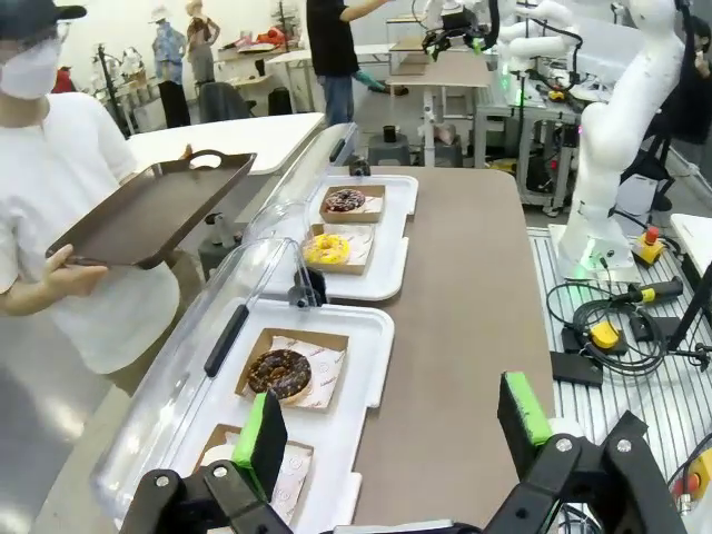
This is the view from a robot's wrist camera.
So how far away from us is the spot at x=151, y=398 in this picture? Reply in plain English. Roughly 377 mm from the viewpoint.
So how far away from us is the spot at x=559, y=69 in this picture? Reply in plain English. Roughly 2360 mm from the viewpoint.
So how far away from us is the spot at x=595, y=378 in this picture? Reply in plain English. Roughly 665 mm from the viewpoint.
